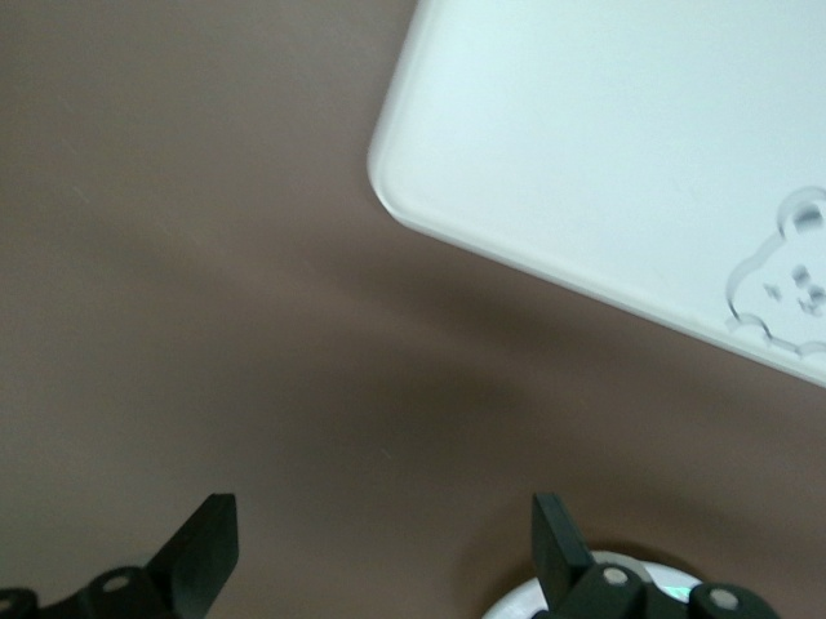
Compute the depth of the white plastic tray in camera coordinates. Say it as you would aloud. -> thirty-one centimetres
